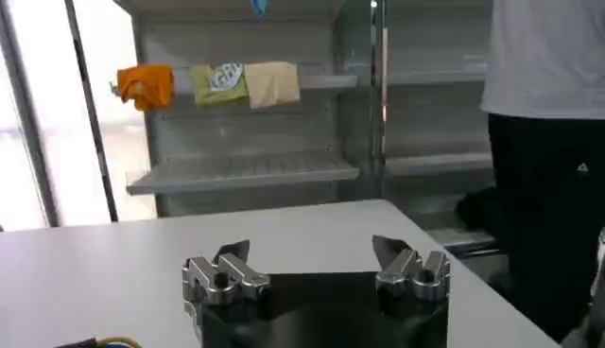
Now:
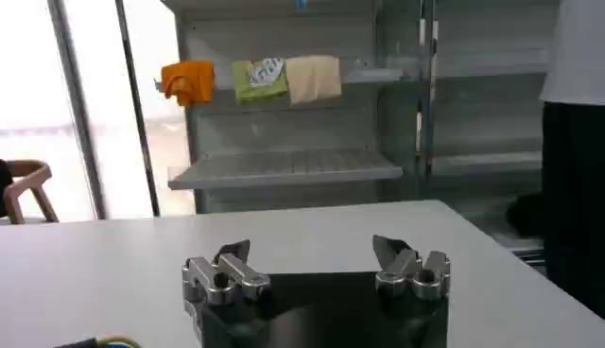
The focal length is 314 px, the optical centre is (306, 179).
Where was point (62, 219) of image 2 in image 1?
[11, 228]
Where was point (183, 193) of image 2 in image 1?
[143, 198]
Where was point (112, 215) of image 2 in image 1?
[66, 221]
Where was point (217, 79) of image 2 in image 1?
[176, 84]
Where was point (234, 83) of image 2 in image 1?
[194, 88]
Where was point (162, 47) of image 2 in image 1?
[117, 49]
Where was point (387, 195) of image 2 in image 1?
[346, 195]
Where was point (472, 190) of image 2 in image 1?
[425, 189]
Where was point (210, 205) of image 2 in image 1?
[172, 209]
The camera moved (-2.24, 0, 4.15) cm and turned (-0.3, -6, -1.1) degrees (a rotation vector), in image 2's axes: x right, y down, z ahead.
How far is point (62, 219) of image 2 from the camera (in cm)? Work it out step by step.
In image 1: (11, 228)
Lens distortion: small
Without the rotation = (11, 228) rotated by (0.3, 6, 1.1) degrees = (67, 217)
Disparity in x = 67 - 62 = 5 px, too small to triangulate
Depth ~ 192.8 cm
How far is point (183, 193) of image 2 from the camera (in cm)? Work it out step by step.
In image 1: (143, 198)
Lens distortion: small
Without the rotation = (143, 198) rotated by (0.3, 6, 1.1) degrees = (182, 193)
Disparity in x = 182 - 183 = -1 px, too small to triangulate
Depth ~ 182.0 cm
